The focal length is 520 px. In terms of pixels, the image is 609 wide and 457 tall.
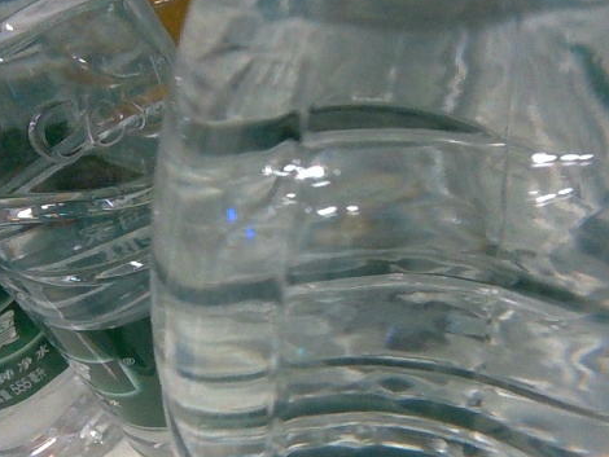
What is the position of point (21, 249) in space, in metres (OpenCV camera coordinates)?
(-0.064, 0.005, 0.120)

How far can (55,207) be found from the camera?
0.12 m

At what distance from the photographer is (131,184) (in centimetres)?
11.5

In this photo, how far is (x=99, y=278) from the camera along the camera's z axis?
12.3 centimetres

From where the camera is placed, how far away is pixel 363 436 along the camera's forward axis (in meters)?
0.10

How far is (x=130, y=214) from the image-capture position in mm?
118

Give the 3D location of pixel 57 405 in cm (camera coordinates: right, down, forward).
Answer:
(-8.9, 6.4, 18.7)

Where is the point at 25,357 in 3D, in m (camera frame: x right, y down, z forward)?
(-0.089, 0.042, 0.167)

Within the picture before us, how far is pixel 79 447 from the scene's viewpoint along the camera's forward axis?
21.0cm

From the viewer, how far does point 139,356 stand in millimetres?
137

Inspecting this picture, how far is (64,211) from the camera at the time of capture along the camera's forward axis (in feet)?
0.38

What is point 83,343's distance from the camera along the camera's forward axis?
0.13 metres
